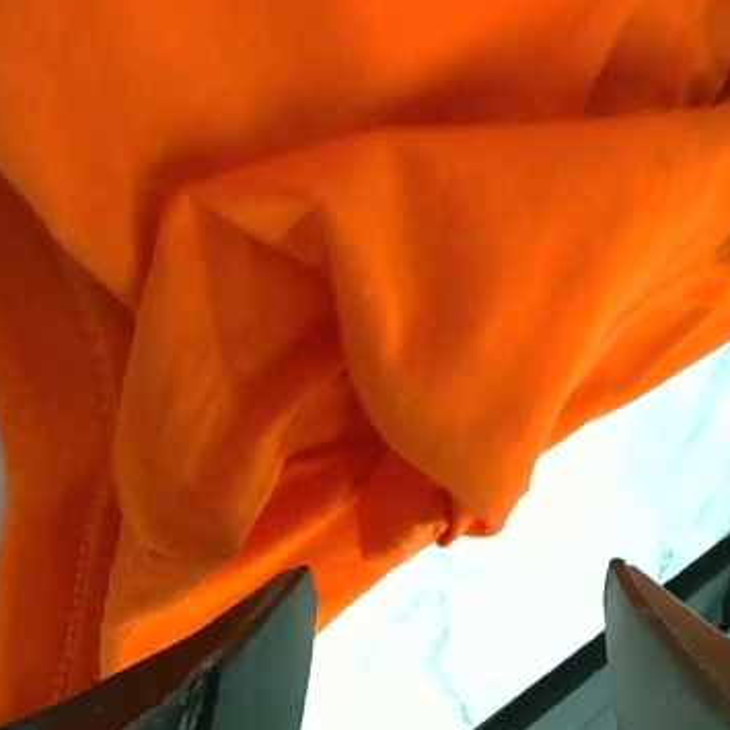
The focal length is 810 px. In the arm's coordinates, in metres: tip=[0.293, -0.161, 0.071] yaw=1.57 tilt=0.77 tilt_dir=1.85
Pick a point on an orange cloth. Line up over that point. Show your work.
Orange cloth: at (299, 253)
Spot straight below the gripper: (319, 471)
Gap right in the image ≈ -0.003 m
Gap up in the image ≈ 0.053 m
Image right, in the arm's axes = (cos(yaw), sin(yaw)) = (cos(1.57), sin(1.57)) = (0.001, 1.000)
Image up, in the arm's axes = (-sin(yaw), cos(yaw)) = (-1.000, 0.001)
Move = gap right * image right + gap up * image up = -0.003 * (0.001, 1.000) + 0.053 * (-1.000, 0.001) = (-0.053, -0.003) m
Goal = tip + move = (0.293, -0.161) + (-0.053, -0.003) = (0.240, -0.164) m
Distance to move = sqrt((-0.053)^2 + (-0.003)^2) = 0.053 m
Lined up to begin with (within 0.02 m)? 0.053 >= 0.02, so no
